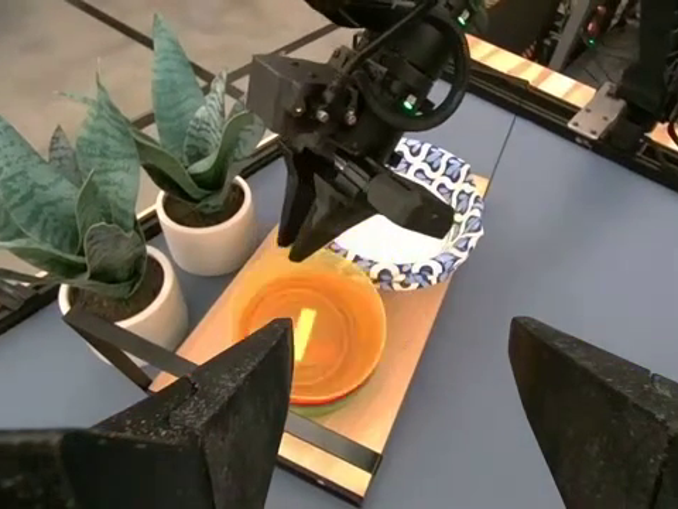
The distance between the lens and the surface at x=89, y=65 is 2.573 meters.
The camera is separated from the surface at x=534, y=272 by 0.548 meters.
The scene depth at the surface at x=122, y=21 is 2.909 meters.
